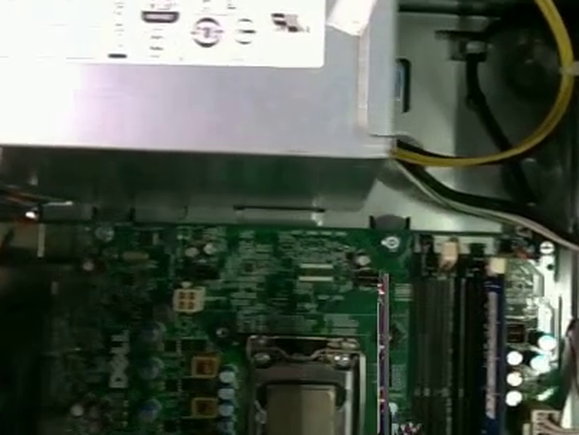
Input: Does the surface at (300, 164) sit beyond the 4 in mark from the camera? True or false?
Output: true
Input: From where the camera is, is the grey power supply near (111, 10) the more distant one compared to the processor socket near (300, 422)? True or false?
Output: false
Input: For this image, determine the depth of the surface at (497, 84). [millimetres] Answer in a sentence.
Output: The camera is separated from the surface at (497, 84) by 273 mm.
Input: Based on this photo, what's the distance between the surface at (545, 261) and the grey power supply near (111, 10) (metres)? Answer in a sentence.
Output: Measured point to point, the surface at (545, 261) and the grey power supply near (111, 10) are 0.210 m apart.
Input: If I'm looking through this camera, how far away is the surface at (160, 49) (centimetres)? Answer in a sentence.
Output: Along the camera's viewing axis, the surface at (160, 49) is 12.8 cm out.
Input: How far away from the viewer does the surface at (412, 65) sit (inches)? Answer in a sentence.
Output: In camera coordinates, the surface at (412, 65) has a depth of 10.9 in.
